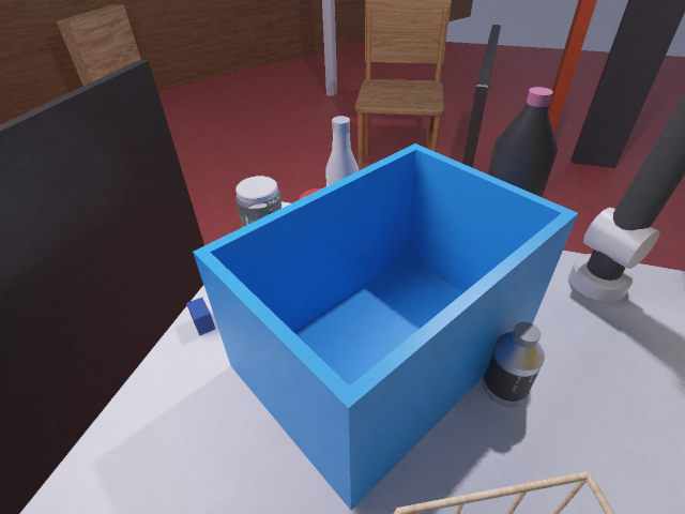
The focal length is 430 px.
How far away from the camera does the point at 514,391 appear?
0.544 m

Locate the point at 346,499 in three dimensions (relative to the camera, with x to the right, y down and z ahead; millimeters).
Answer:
(4, 268, 473)

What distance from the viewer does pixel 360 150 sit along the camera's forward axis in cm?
225.2

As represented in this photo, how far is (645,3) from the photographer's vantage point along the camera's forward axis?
199.5 cm

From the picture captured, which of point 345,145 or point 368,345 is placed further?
point 345,145

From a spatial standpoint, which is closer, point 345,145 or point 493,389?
point 493,389

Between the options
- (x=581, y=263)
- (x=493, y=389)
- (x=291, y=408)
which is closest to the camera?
(x=291, y=408)

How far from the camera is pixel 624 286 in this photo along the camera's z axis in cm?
68.5

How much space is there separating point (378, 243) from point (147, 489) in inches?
18.24

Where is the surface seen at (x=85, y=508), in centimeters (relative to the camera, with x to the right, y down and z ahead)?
(-29.3, 28.6, 48.8)

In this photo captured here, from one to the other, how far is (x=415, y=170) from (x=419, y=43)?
1.860 m

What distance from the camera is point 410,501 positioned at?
48.5cm

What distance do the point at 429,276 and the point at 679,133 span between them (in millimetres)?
399

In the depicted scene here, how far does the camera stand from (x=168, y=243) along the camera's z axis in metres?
1.008

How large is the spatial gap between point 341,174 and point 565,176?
7.047ft

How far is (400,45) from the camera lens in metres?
2.254

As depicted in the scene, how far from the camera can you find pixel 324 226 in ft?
1.960
